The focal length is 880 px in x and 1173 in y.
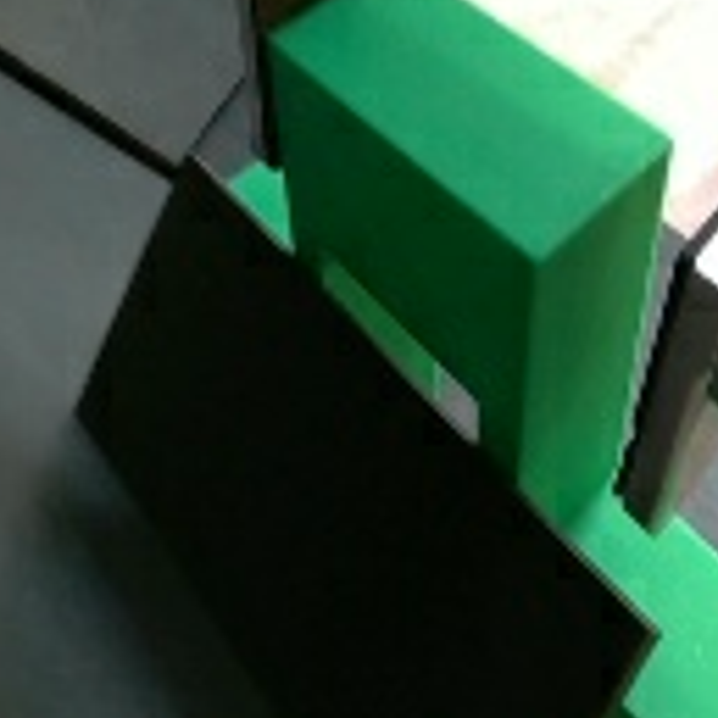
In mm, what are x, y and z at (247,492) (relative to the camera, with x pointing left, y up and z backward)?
(20, -19, -161)

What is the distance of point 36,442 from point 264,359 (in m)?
0.046

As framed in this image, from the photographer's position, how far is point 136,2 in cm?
51.2

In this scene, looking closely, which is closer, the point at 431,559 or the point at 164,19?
the point at 431,559

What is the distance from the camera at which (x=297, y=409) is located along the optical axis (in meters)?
0.157

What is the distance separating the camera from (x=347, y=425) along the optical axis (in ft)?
0.494

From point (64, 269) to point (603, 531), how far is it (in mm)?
175

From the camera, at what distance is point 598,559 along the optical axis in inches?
6.03

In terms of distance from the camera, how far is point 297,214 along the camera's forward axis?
158 millimetres

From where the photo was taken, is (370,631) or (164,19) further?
(164,19)

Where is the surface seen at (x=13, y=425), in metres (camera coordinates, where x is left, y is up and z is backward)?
(0.065, -0.010, -0.168)

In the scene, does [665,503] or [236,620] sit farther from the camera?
[236,620]

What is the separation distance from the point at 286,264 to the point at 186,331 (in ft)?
0.083

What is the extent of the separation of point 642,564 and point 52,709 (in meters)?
0.098

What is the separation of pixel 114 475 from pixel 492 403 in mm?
84

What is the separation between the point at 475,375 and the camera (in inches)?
5.27

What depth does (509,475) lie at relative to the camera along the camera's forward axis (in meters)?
0.135

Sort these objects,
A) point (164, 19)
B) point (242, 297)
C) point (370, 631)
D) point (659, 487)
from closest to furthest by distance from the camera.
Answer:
point (659, 487), point (370, 631), point (242, 297), point (164, 19)

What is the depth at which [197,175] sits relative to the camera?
182 mm

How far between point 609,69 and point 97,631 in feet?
1.849

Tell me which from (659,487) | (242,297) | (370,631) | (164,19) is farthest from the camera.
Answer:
(164,19)

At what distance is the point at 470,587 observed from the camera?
0.133 meters

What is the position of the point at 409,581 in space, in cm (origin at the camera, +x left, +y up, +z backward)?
(-0.8, -2.7, -13.9)
